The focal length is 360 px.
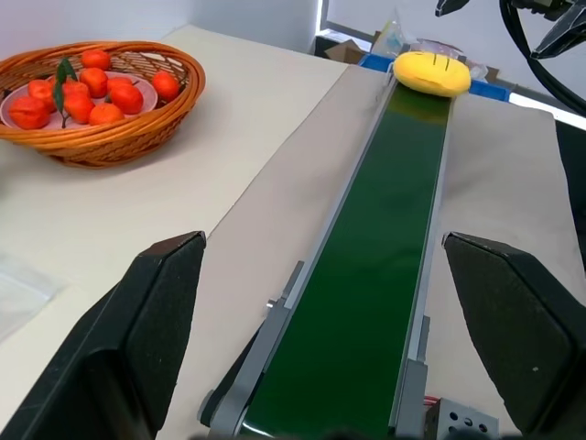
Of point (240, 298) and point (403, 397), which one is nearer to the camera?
point (403, 397)

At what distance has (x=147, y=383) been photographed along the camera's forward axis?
0.215 ft

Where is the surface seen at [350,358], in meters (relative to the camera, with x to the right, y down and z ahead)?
(0.036, 0.084, 0.223)

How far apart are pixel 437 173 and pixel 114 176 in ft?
1.175

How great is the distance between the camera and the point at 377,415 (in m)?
0.200

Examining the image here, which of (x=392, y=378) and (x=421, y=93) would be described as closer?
(x=392, y=378)

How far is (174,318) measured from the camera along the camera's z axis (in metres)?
0.077

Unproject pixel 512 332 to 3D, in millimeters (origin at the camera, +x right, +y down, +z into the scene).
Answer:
(46, 23, 74)

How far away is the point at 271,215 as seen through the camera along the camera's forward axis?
1.307 ft

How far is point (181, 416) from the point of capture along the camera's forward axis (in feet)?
0.850

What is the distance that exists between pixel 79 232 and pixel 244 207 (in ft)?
0.553

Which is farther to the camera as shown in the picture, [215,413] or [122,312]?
[215,413]

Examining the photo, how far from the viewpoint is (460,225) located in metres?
0.408

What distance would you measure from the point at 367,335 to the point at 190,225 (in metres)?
0.224

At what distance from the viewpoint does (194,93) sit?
16.87 inches

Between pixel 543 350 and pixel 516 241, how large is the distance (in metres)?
0.386

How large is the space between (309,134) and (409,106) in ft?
0.457

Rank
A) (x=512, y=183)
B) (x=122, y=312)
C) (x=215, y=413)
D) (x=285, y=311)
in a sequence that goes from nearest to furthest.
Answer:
(x=122, y=312) → (x=215, y=413) → (x=285, y=311) → (x=512, y=183)

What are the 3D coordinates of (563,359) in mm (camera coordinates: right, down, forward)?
(46, 23, 61)

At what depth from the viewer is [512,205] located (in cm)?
43.7

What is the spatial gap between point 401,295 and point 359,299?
3.1 cm

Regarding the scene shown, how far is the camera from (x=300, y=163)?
46.9 centimetres

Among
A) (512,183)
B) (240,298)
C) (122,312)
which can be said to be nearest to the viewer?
(122,312)
